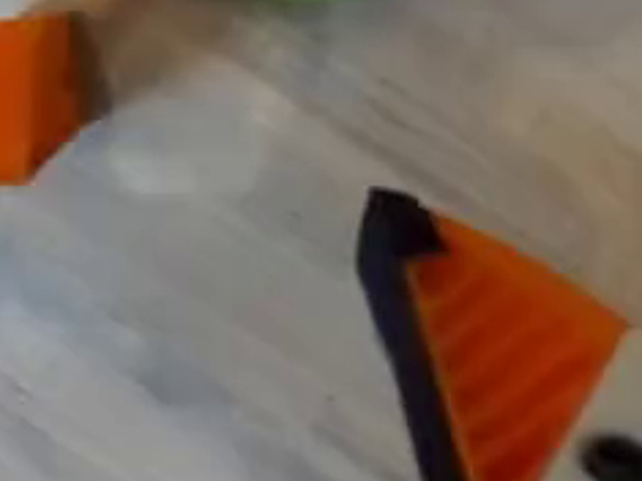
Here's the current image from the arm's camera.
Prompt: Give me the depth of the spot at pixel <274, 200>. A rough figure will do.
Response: 33 cm

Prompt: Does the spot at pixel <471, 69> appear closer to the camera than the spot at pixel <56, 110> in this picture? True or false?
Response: False

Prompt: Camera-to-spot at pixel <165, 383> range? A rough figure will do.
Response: 34 cm

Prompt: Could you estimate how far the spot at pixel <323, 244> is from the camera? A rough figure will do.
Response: 33 cm

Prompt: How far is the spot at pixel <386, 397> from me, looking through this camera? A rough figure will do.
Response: 35 cm

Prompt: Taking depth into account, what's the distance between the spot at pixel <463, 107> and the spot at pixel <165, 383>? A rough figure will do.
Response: 13 cm

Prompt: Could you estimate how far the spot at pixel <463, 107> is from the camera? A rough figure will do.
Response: 33 cm

